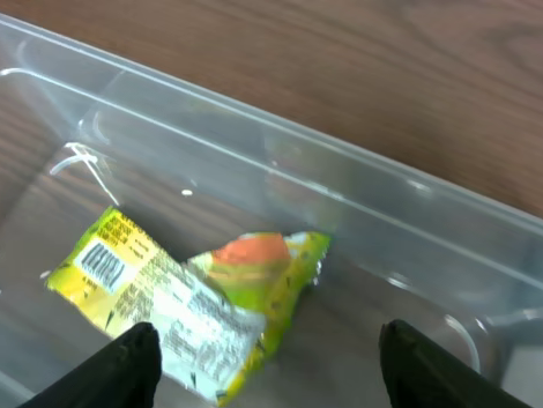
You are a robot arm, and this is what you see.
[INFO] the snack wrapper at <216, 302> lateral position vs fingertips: Left: 2.4 cm.
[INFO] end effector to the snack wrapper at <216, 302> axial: 7.4 cm.
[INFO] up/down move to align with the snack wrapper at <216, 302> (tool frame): Down: 5.0 cm.
